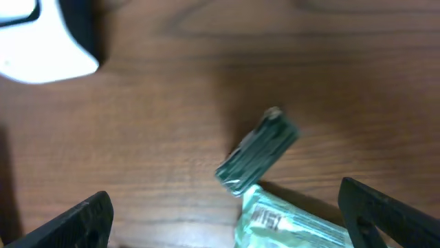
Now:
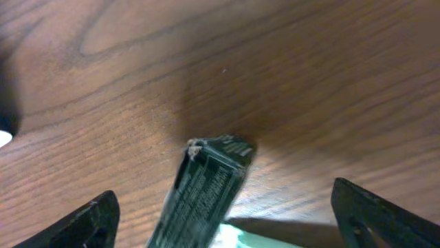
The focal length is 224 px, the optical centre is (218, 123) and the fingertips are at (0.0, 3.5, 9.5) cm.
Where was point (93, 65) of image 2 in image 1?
[180, 41]
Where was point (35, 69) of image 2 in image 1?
[131, 28]
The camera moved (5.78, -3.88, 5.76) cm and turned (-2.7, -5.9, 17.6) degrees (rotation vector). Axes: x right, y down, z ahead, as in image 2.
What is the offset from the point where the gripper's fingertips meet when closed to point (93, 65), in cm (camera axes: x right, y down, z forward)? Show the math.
In image 1: (180, 41)
Lens distortion: small
With the camera's turn undone = (180, 41) rotated by (2.7, 5.9, -17.6) degrees = (178, 42)
Parallax in x = 178 - 93 = 85 px
Pixels from centre = 178 - 218 = -40 px
Depth = (focal length · move right - pixels from centre · move ahead) / parallax = (224 · 5.78 - (-40) · 5.76) / 85 = (1294.72 - (-230.4)) / 85 = 1525.12 / 85 = 17.9 cm
Right of the camera = (x - centre x) · depth / focal length = (93 - 218) · 17.9 / 224 = -10.0 cm
Down from the camera = (y - centre y) · depth / focal length = (65 - 123) · 17.9 / 224 = -4.6 cm
Offset = (right, down, depth) - fingertips = (-10.0, -4.6, 17.9) - (0.0, 3.5, 9.5) = (-10.0, -8.1, 8.4) cm
Between the fingers? no
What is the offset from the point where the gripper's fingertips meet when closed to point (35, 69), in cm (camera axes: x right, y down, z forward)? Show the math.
In image 1: (131, 28)
Lens distortion: small
With the camera's turn undone = (131, 28) rotated by (2.7, 5.9, -17.6) degrees = (130, 46)
Parallax in x = 130 - 35 = 95 px
Pixels from centre = 130 - 218 = -88 px
Depth = (focal length · move right - pixels from centre · move ahead) / parallax = (224 · 5.78 - (-88) · 5.76) / 95 = (1294.72 - (-506.88)) / 95 = 1801.6 / 95 = 19.0 cm
Right of the camera ≈ -15.7 cm
Down from the camera ≈ -4.6 cm
Offset = (right, down, depth) - fingertips = (-15.7, -4.6, 19.0) - (0.0, 3.5, 9.5) = (-15.7, -8.1, 9.5) cm
Between the fingers? no
